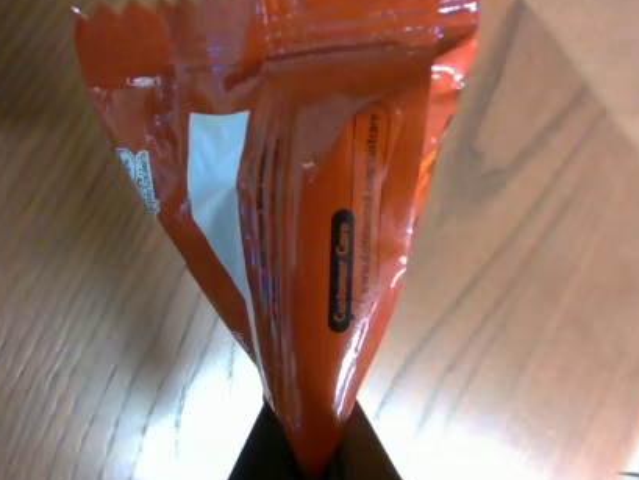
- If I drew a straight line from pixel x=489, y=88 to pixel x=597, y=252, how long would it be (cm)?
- About 12.2 cm, straight-line.
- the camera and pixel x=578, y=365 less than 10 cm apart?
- no
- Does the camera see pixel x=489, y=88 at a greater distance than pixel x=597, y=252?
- no
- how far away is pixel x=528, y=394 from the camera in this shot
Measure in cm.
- Roughly 28.0 cm from the viewpoint.
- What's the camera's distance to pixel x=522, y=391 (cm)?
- The camera is 27.7 cm from pixel x=522, y=391.
